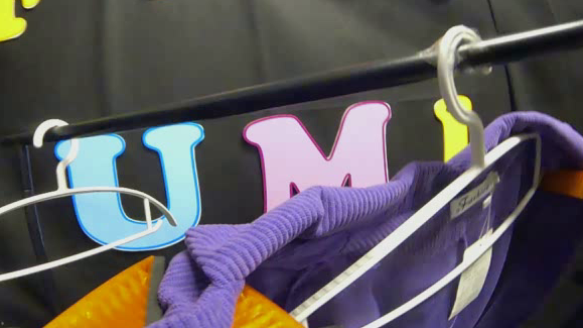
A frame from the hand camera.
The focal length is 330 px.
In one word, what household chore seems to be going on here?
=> Laundry
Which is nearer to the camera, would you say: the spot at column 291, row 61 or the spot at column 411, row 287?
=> the spot at column 411, row 287
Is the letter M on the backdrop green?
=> No, it's pink.
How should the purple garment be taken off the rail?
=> Grip its hanger near the hook and lift it up and clear of the rail so the garment doesn't slip off.
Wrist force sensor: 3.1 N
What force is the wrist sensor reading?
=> The wrist sensor is reading 3.1 N.
